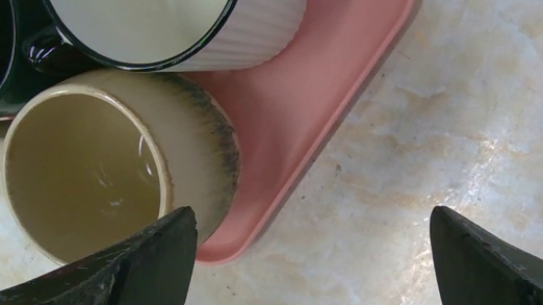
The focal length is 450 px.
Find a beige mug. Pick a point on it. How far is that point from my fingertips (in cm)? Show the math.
Where the fingertips would meet: at (313, 217), depth ≈ 14.9 cm
Beige mug: at (114, 152), depth ≈ 23.7 cm
Ahead = object depth - fingertip depth = 23.7 - 14.9 = 8.8 cm
Right of the fingertips ≈ -10.7 cm
Down from the fingertips ≈ -2.2 cm
Total distance = √(ahead² + right² + down²) = √(8.8² + (-10.7)² + (-2.2)²) = 14.0 cm
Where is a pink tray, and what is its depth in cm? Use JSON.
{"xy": [286, 99], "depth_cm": 26.0}
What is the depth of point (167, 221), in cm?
12.3
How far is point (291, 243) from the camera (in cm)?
27.6
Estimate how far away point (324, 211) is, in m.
0.268
